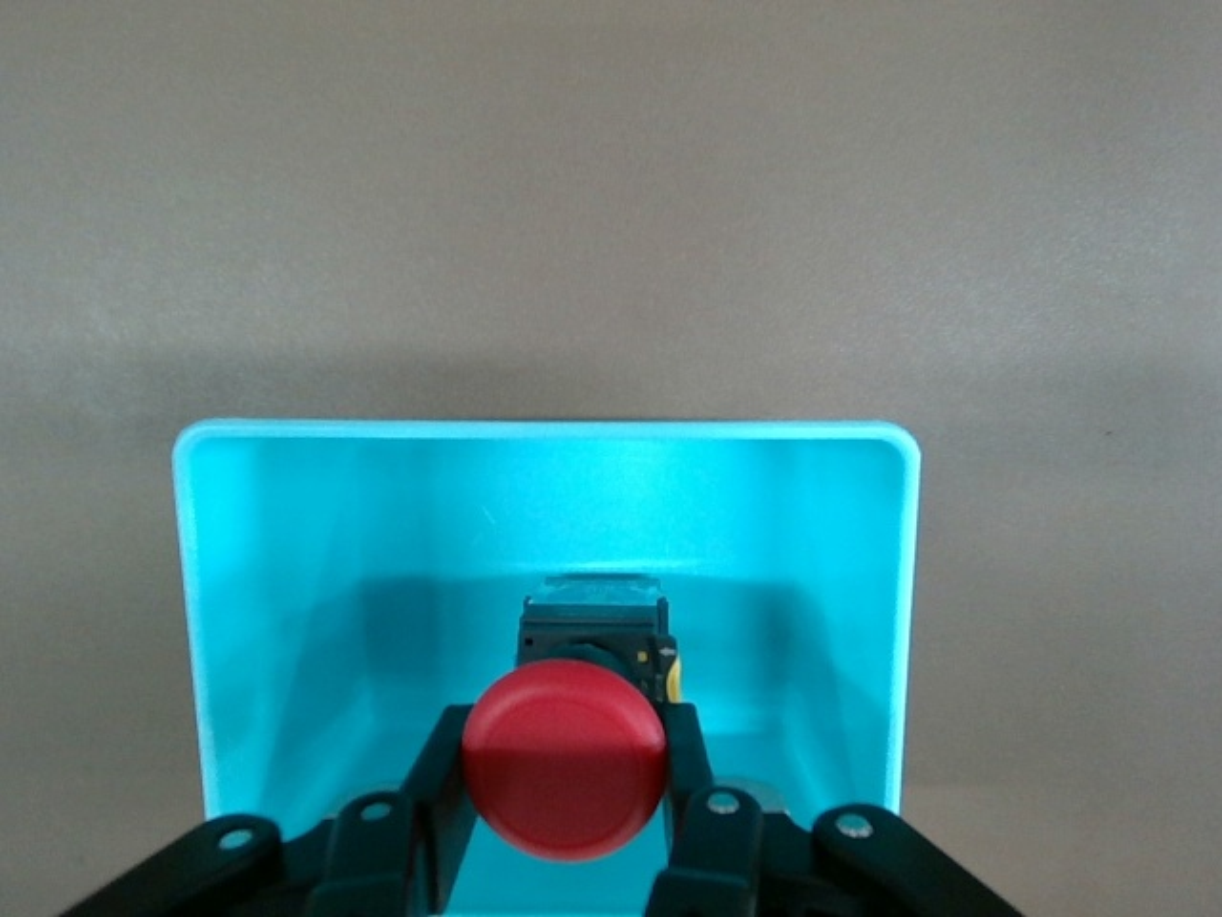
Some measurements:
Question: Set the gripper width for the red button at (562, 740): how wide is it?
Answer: 0.037 meters

